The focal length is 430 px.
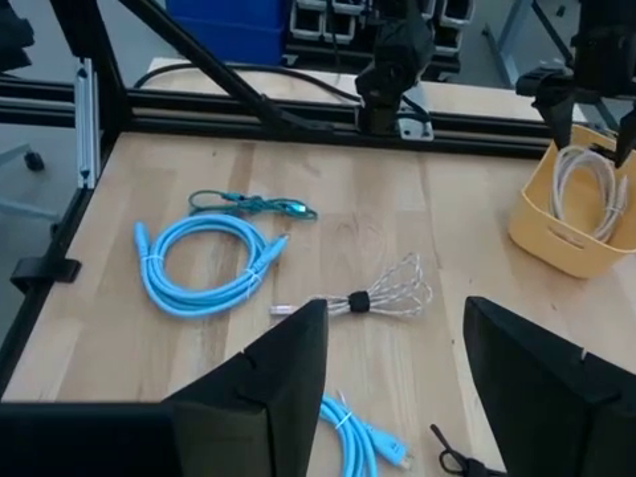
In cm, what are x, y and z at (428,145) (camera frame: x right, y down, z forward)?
(16.5, -13.8, 62.7)

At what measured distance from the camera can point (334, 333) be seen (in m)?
0.449

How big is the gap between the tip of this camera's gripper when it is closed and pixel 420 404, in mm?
341

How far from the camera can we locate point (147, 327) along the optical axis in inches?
17.37

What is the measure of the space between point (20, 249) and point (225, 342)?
1.337 metres

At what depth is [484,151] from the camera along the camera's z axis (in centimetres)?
63.5

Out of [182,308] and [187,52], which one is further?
[187,52]

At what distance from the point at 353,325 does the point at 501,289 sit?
186mm

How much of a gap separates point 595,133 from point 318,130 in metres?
0.372

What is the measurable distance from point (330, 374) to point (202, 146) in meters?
0.363

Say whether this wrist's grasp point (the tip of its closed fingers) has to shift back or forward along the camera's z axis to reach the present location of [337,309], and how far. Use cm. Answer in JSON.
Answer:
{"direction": "forward", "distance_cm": 34.9}

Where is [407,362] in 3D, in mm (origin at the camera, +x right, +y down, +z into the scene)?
(92, 127, 433)

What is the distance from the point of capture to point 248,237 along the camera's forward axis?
1.620 ft

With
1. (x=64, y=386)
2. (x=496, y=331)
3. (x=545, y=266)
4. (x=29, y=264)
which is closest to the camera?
(x=496, y=331)

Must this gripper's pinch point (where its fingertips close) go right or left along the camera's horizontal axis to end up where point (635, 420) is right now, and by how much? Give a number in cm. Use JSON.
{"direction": "right", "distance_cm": 1.8}

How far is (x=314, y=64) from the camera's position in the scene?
6.840 feet

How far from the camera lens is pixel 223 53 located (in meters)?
2.135

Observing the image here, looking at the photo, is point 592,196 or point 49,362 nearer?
point 49,362

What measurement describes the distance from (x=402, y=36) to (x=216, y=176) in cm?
29.0

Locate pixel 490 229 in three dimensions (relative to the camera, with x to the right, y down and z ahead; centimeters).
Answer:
(22.8, -1.1, 54.9)

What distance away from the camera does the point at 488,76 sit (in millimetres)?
2438

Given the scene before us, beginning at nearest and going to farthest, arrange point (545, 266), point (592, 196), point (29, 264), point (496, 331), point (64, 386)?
point (496, 331) → point (64, 386) → point (29, 264) → point (545, 266) → point (592, 196)

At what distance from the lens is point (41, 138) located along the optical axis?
1749mm

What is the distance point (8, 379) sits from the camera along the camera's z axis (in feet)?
1.325

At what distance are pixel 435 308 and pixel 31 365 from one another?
400 millimetres

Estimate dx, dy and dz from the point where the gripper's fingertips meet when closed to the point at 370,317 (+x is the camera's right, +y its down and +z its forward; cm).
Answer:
(3.8, 6.6, 35.4)

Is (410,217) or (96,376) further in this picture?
(410,217)
